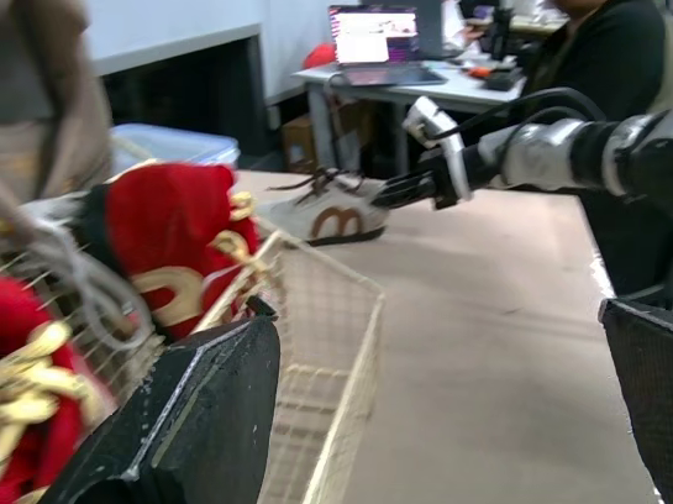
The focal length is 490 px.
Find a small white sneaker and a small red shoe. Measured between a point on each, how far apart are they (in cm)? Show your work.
Small white sneaker: pixel (335, 213), depth: about 54.8 cm
Small red shoe: pixel (164, 225), depth: about 22.1 cm
Offset across the image: about 6.8 cm
Depth offset = 54.8 - 22.1 = 32.7 cm
Total distance = sqrt(offset across the image^2 + depth offset^2) = sqrt(6.8^2 + 32.7^2) = 33.4 cm
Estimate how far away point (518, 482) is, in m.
0.31
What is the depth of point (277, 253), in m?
0.30
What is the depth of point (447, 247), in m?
0.57
